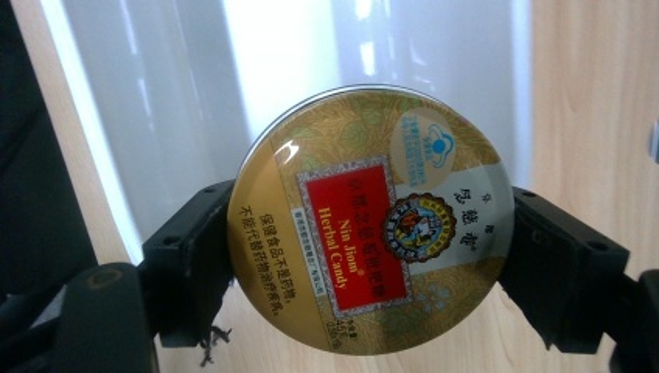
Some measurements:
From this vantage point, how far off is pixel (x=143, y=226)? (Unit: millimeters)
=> 260 mm
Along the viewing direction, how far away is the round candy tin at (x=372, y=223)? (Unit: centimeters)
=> 8.0 cm
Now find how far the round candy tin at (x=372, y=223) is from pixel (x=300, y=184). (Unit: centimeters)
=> 1.9 cm
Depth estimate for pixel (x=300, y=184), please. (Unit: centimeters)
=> 7.7 cm
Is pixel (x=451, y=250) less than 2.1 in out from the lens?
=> no
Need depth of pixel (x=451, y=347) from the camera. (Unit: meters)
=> 0.334 m
